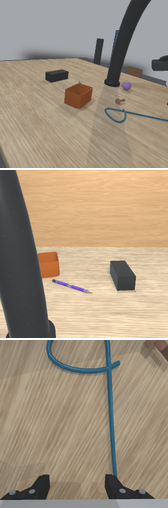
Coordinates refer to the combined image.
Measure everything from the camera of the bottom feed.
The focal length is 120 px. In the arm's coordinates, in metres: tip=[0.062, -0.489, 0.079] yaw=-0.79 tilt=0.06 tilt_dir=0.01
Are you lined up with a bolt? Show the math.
Bolt: at (162, 349)
Spot straight below the gripper: (75, 456)
Offset right in the image ≈ 0.108 m
Offset up in the image ≈ 0.141 m
Image right, in the arm's axes = (cos(yaw), sin(yaw)) = (cos(-0.79), sin(-0.79)) = (0.704, -0.710)
Image up, in the arm's axes = (-sin(yaw), cos(yaw)) = (0.710, 0.704)
Move = offset right × image right + offset up × image up = 0.108 × (0.704, -0.710) + 0.141 × (0.710, 0.704) = (0.176, 0.023) m
New position = tip + move = (0.062, -0.489) + (0.176, 0.023) = (0.238, -0.466) m
Distance to move = √(0.176² + 0.023²) = 0.177 m
Lined up (within 0.02 m)? 0.177 ≥ 0.02, so no
